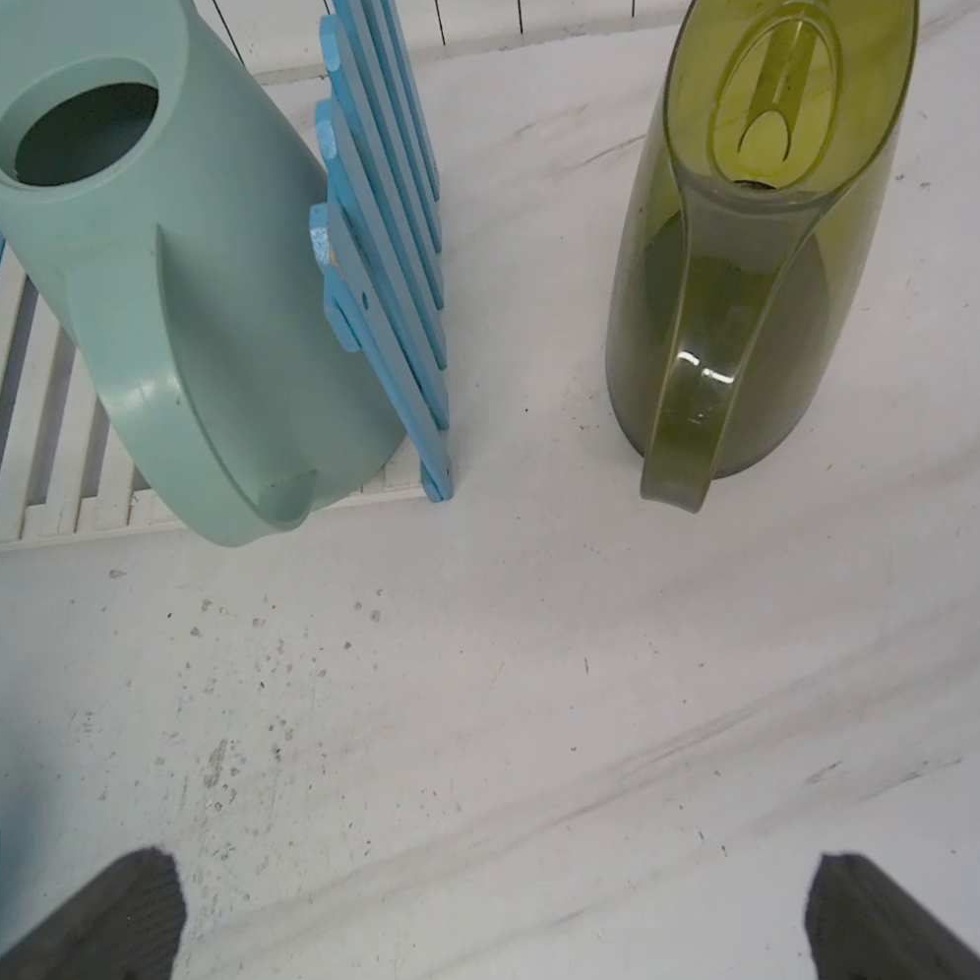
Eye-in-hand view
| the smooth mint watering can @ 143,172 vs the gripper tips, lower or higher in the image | higher |
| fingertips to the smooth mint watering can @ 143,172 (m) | 0.20 |
